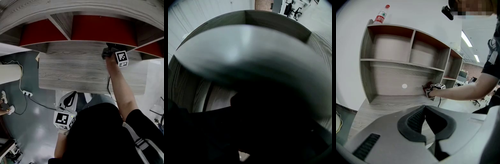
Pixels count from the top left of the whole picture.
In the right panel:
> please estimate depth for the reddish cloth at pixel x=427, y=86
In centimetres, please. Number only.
51.6
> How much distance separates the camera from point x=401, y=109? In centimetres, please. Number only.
35.4
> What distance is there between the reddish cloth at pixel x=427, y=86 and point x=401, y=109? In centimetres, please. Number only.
33.4
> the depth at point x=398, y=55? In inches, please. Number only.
14.0
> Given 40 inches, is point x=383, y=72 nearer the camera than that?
Yes
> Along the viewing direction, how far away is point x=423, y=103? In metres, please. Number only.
0.447
